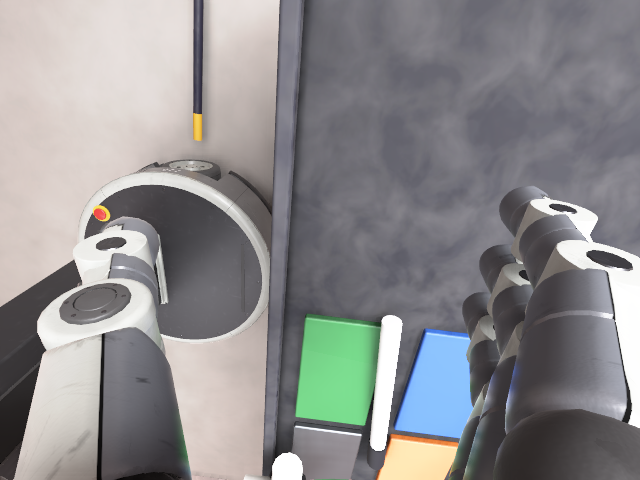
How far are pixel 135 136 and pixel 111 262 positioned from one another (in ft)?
3.708

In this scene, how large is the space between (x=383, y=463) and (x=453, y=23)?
21.03 inches

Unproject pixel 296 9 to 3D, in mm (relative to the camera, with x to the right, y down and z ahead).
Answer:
(-17, -168, 231)

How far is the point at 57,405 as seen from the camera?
0.067 metres

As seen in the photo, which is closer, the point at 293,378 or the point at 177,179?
the point at 293,378

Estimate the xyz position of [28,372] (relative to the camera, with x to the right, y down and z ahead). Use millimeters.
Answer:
(-503, 229, 546)

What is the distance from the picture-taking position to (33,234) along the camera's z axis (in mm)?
1242

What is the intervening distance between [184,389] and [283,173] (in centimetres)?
166.2

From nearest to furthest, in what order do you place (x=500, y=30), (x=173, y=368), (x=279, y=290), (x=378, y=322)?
1. (x=500, y=30)
2. (x=279, y=290)
3. (x=378, y=322)
4. (x=173, y=368)

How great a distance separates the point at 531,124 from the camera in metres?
0.270

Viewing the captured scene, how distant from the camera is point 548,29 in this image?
0.788ft

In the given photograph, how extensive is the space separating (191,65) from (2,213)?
0.969 metres

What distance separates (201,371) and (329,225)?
58.17 inches

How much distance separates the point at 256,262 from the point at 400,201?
677 millimetres

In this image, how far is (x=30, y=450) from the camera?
2.41 inches

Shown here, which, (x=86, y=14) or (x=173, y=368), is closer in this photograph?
(x=86, y=14)

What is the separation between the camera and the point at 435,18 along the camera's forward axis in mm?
242

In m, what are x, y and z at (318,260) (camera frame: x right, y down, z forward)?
(-0.002, 0.022, 0.342)

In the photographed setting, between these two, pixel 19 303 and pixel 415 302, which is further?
pixel 19 303

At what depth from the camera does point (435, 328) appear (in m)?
0.372

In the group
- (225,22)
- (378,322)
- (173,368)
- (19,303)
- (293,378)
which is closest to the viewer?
(378,322)

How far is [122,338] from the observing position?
0.084 m

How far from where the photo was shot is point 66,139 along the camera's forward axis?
3.498 ft
